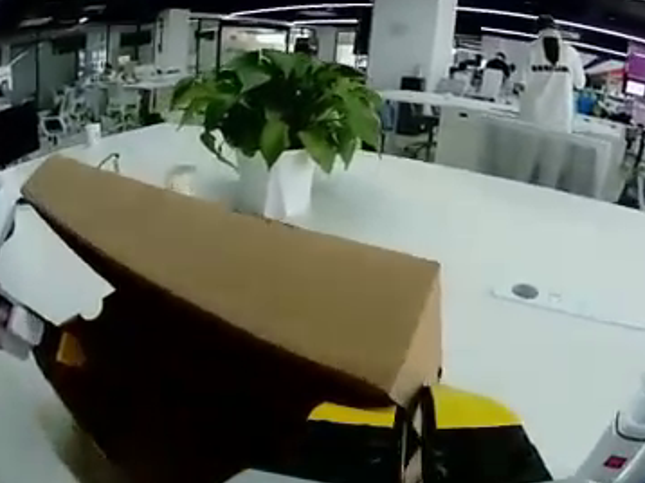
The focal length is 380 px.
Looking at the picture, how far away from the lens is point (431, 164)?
1.07 m

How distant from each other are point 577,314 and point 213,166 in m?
0.92

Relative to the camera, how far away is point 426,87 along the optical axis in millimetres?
4972

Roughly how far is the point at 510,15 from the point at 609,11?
1710 mm

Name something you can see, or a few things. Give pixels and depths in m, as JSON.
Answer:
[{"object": "potted plant", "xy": [278, 114], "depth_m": 0.584}, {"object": "white flat strip", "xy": [584, 307], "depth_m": 0.426}, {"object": "small white bottle", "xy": [629, 429], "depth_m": 0.166}]

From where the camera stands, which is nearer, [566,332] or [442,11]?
[566,332]

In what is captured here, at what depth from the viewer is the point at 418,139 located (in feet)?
14.35

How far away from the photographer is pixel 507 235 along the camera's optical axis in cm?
63.8

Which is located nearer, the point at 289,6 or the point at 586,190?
the point at 586,190

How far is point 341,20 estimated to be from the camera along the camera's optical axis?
5274mm

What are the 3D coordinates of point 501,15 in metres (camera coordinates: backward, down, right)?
(-4.861, -3.692, 2.739)

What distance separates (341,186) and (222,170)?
0.33 metres

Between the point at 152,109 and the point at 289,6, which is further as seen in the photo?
the point at 289,6

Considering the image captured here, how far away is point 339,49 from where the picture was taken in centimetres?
545.7

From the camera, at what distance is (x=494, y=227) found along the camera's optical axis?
0.67m

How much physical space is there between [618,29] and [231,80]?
6.49 meters

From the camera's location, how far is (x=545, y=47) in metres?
2.01

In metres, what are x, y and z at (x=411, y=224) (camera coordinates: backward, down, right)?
(-0.680, -0.031, 0.162)
